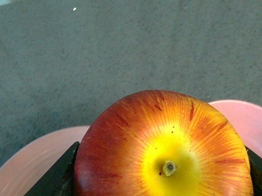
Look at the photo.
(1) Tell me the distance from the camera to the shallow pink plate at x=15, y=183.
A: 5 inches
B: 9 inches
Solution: B
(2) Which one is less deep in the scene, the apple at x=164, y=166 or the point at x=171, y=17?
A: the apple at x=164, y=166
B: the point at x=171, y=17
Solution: A
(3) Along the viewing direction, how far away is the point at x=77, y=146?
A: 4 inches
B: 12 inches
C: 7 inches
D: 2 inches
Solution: A
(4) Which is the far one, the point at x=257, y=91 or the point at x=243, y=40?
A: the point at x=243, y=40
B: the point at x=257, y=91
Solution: A
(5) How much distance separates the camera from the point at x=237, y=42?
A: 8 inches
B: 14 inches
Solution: B
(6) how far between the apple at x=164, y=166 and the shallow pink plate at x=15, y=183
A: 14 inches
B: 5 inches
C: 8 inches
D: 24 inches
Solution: C
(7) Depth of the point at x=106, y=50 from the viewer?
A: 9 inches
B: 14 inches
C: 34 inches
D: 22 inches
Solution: B
